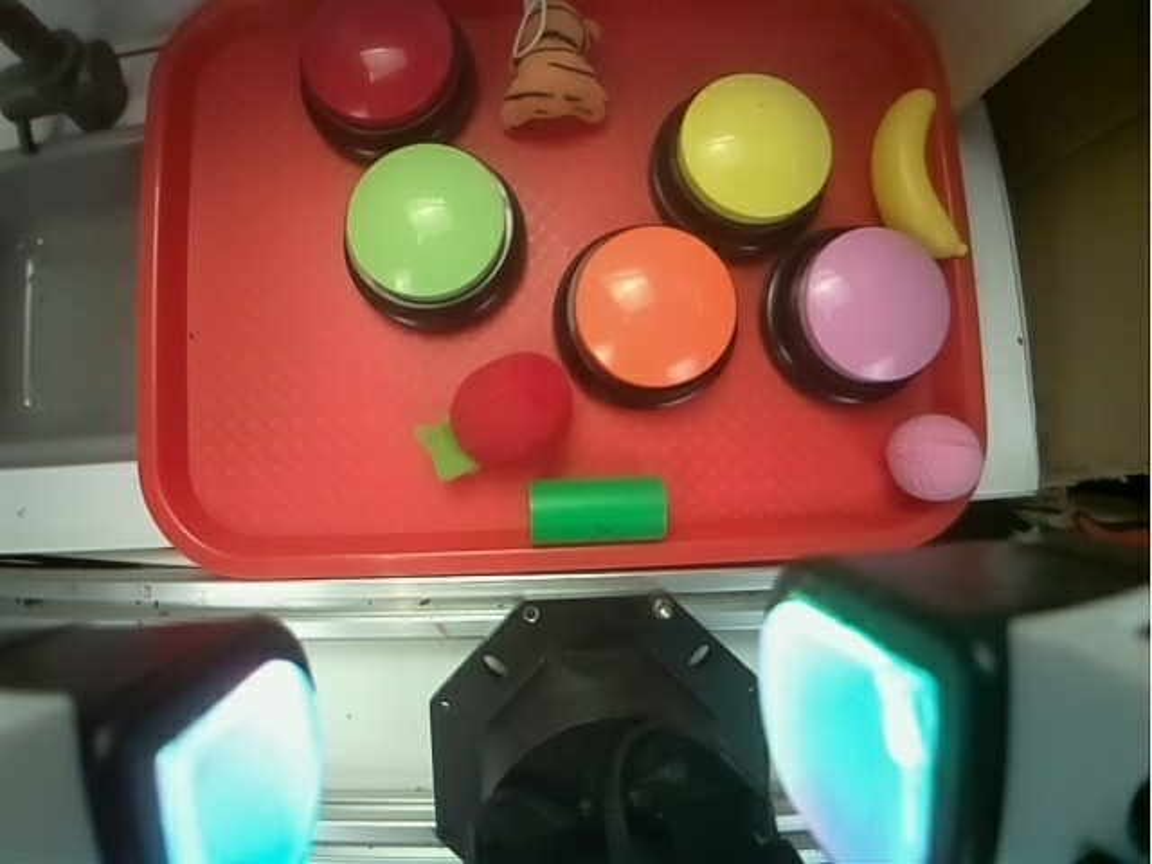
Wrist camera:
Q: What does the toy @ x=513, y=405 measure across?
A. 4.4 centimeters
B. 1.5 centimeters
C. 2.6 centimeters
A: A
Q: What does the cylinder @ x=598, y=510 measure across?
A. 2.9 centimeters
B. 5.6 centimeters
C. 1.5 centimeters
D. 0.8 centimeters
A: A
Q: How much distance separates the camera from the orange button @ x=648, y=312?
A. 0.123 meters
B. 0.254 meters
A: B
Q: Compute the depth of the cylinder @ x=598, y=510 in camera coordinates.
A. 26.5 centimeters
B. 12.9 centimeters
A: A
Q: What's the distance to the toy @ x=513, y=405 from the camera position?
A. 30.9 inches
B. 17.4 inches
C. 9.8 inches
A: C
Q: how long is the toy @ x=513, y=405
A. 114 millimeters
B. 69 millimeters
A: B
